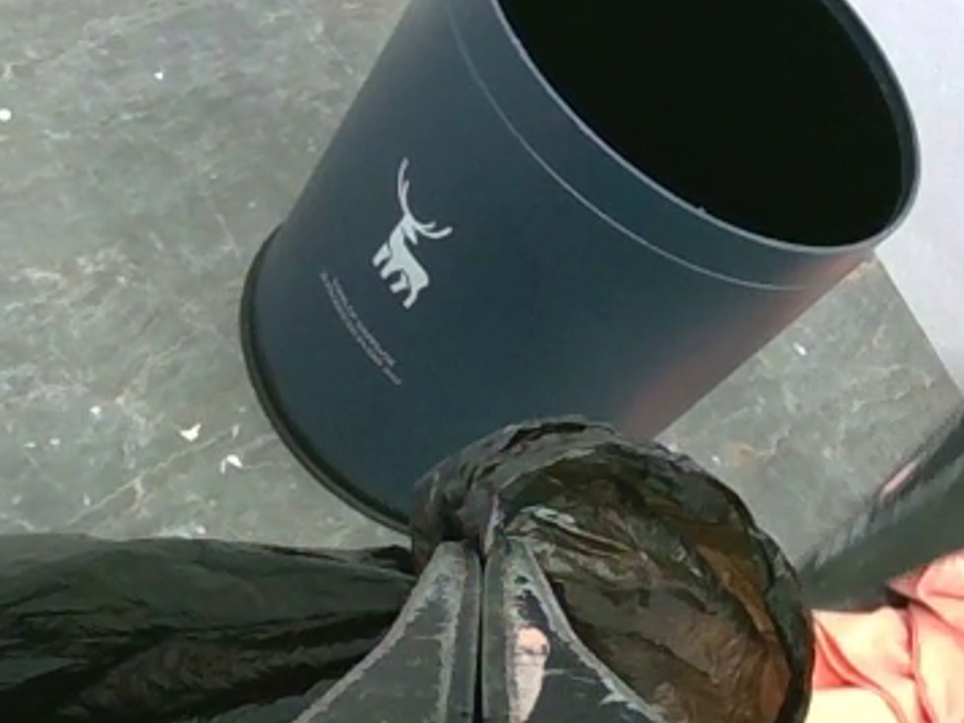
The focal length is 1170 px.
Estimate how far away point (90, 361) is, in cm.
56.6
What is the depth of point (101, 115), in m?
0.642
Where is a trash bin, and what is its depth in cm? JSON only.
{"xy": [618, 163], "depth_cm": 40.7}
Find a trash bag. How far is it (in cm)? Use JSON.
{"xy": [675, 583], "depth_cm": 17.6}
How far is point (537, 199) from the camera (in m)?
0.431
